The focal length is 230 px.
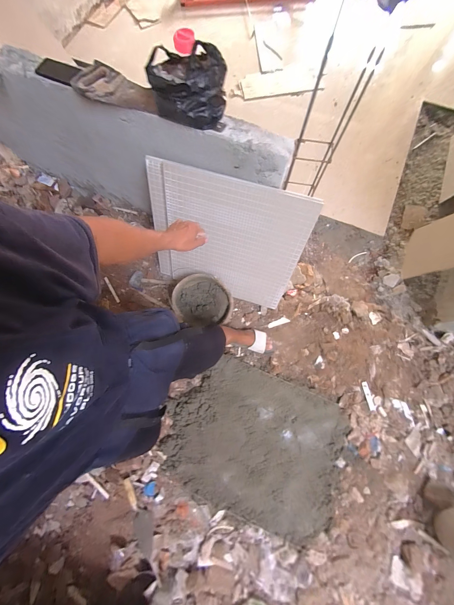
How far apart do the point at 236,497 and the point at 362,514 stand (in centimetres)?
59.2

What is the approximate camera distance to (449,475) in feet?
3.541

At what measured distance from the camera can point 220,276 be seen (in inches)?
47.26

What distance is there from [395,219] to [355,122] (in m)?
0.882

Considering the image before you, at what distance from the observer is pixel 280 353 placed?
120.0 cm

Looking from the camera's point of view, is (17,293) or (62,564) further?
(62,564)

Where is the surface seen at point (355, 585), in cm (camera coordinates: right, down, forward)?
(55.7, 122.3, 99.0)

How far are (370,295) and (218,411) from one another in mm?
1131

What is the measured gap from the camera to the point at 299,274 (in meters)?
1.402

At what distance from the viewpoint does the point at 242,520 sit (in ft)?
3.428

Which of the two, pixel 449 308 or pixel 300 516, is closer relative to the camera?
pixel 300 516

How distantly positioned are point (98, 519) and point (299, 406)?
1.051m

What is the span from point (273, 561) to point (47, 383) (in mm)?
1391

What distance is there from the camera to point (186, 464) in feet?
3.491

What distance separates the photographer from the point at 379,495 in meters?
1.061

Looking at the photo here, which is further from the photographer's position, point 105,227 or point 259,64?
point 259,64

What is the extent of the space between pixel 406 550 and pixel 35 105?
2442mm

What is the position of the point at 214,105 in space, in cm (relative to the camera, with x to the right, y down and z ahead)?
(-3.9, -58.5, 68.1)

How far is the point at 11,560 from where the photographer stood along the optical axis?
3.168 ft

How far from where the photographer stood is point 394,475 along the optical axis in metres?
1.079

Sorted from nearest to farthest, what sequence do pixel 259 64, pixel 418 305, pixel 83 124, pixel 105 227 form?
pixel 105 227
pixel 83 124
pixel 418 305
pixel 259 64

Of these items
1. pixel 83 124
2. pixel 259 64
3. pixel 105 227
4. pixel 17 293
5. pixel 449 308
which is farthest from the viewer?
pixel 259 64

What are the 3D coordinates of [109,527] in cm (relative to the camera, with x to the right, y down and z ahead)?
(-52.0, 99.9, 101.6)
